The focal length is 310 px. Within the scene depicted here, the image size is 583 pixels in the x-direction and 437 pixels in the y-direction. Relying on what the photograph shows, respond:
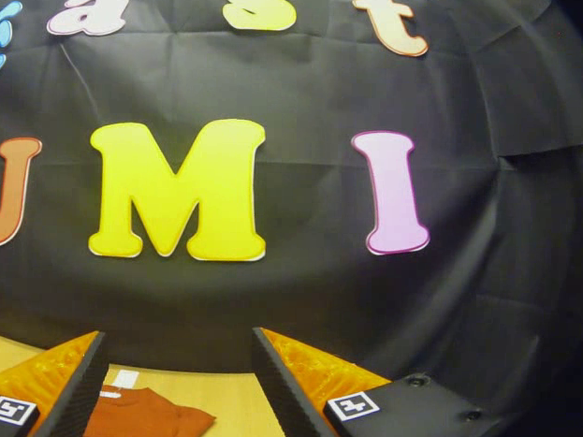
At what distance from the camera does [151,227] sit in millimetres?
530

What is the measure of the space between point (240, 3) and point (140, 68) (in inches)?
14.49

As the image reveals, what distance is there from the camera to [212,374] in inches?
24.59

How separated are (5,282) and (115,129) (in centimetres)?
49.1

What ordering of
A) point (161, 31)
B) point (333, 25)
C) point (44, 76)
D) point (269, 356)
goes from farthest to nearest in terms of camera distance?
point (333, 25)
point (161, 31)
point (44, 76)
point (269, 356)

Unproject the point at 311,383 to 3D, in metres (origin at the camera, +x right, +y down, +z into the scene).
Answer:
(0.014, 0.069, 0.098)

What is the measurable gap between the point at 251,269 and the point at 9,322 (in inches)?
25.15

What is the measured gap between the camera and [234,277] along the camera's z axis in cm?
57.4

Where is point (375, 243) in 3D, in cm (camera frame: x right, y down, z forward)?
(19.4, 6.3, 65.7)

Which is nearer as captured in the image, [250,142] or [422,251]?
[250,142]

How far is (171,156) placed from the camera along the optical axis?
0.546 m

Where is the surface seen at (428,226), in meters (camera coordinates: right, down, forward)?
(0.352, 0.027, 0.701)

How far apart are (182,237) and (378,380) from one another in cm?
51.5

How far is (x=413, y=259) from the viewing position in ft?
2.279

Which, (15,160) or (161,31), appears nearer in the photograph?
(15,160)

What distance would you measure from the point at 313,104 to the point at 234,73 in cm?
19.5

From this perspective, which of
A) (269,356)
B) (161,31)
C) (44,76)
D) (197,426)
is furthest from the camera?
(161,31)

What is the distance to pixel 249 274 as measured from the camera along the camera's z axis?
0.581 meters

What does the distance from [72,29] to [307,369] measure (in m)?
0.903

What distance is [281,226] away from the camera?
1.960 feet

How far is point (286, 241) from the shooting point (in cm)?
60.0

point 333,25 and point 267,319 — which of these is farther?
point 333,25

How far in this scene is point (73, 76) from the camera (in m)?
0.484
